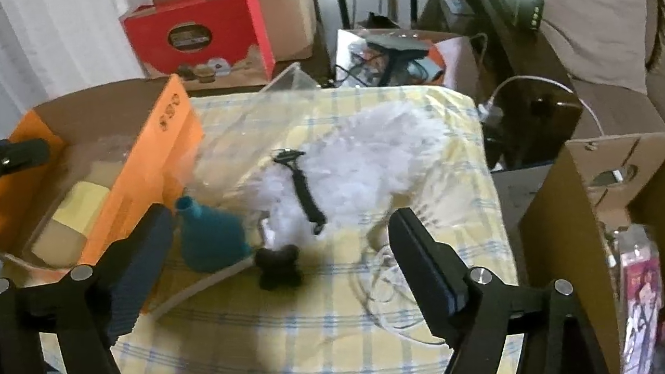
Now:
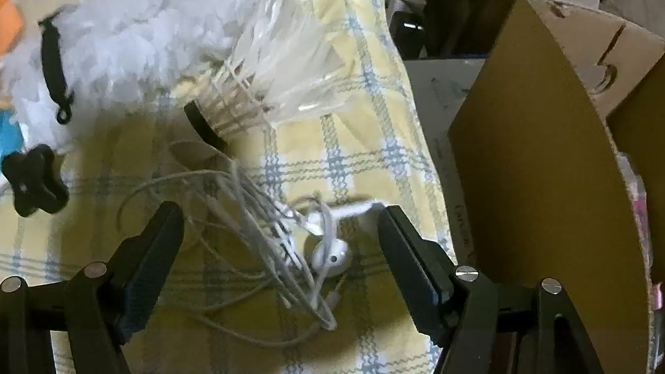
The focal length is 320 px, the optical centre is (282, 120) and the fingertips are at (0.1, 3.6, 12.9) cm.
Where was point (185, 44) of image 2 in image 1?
[385, 189]
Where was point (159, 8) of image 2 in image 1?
[371, 165]
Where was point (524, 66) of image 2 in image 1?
[565, 189]
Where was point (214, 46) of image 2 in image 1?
[400, 188]
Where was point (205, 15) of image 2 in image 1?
[396, 170]
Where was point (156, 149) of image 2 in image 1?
[361, 248]
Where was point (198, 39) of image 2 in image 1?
[393, 185]
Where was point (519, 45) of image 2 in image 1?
[562, 177]
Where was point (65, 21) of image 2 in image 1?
[306, 166]
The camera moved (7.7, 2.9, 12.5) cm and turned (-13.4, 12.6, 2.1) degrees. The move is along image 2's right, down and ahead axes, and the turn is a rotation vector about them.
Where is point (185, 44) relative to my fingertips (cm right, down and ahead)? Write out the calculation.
Same point in image 1: (385, 189)
Lens distortion: too large to triangulate
Depth by eye ≈ 14.2 cm
Right of the camera ≈ -4.5 cm
Down from the camera ≈ -3.6 cm
Offset = (right, down, depth) − fingertips = (-4.5, -3.6, 14.2) − (0.1, 3.6, 12.9) = (-4.6, -7.2, 1.3) cm
Would closing now pinch that exact spot? no
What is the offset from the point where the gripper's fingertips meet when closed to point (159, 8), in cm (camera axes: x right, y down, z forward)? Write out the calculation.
Same point in image 1: (371, 165)
Lens distortion: too large to triangulate
Depth by eye ≈ 14.3 cm
Right of the camera ≈ -6.0 cm
Down from the camera ≈ -5.6 cm
Offset = (right, down, depth) − fingertips = (-6.0, -5.6, 14.3) − (0.1, 3.6, 12.9) = (-6.1, -9.2, 1.4) cm
Would closing now pinch that exact spot? no
